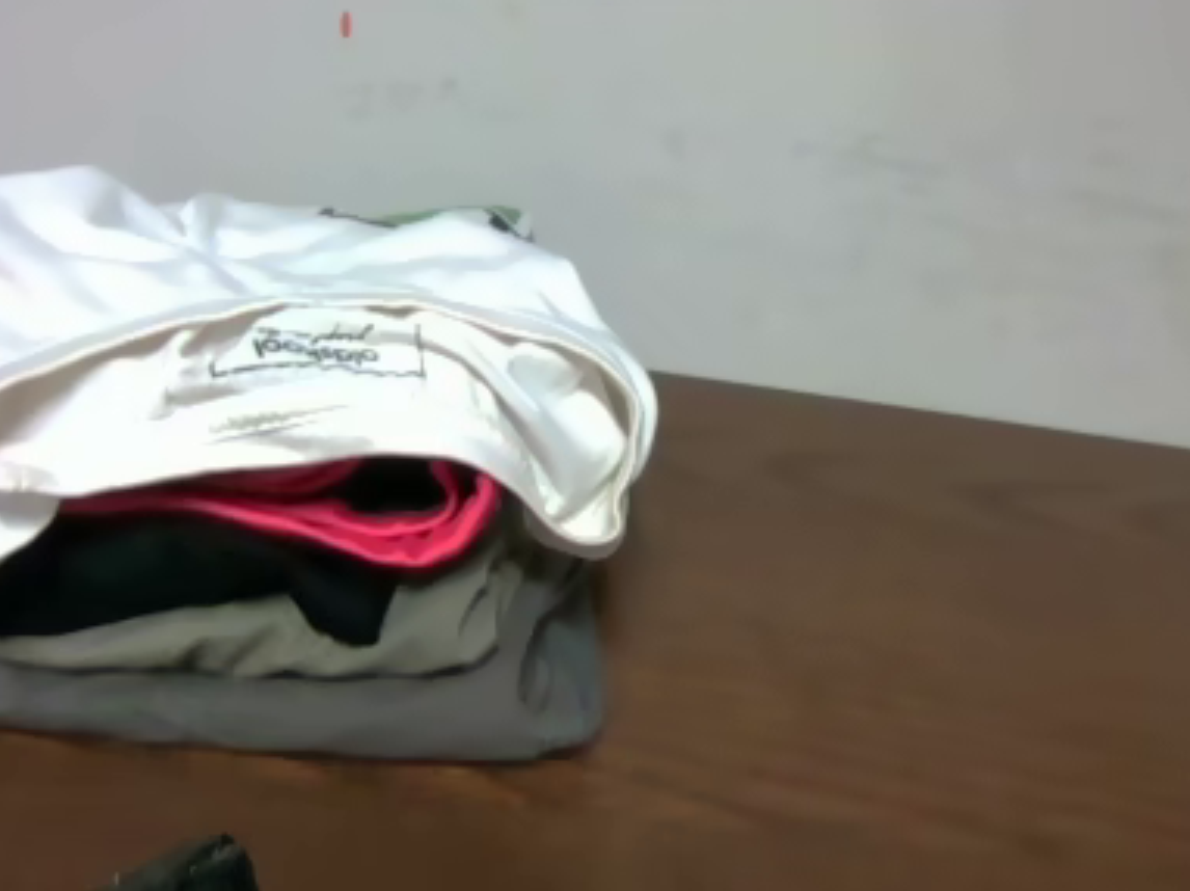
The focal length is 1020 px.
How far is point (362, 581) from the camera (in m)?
0.296
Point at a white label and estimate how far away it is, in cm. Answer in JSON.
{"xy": [362, 341], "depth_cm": 29.0}
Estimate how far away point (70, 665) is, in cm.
30.0
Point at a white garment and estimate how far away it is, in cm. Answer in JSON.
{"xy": [126, 341], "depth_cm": 26.9}
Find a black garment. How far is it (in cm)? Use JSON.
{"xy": [113, 568], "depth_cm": 28.7}
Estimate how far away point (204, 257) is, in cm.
31.9
